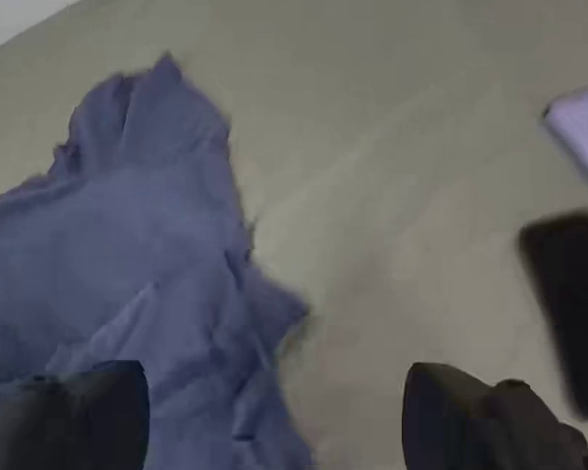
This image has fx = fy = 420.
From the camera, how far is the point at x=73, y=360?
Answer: ~28.7 cm.
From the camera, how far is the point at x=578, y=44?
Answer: ~36.8 cm.
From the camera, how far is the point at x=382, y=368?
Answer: ~26.1 cm.
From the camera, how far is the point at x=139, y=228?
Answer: ~34.6 cm.
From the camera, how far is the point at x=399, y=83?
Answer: ~39.6 cm.
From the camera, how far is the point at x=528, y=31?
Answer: ~39.4 cm.
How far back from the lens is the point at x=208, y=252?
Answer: ~32.1 cm.
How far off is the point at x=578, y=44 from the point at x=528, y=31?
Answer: ~6.2 cm.
